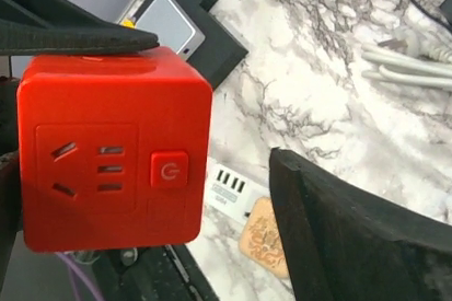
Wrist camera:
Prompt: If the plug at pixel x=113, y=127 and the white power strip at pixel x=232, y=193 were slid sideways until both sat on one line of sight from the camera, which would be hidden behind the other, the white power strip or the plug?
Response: the white power strip

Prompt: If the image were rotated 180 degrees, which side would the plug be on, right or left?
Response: right

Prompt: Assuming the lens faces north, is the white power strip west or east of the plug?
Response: east

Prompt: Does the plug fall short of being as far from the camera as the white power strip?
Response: yes

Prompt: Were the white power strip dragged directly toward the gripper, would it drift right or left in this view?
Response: left

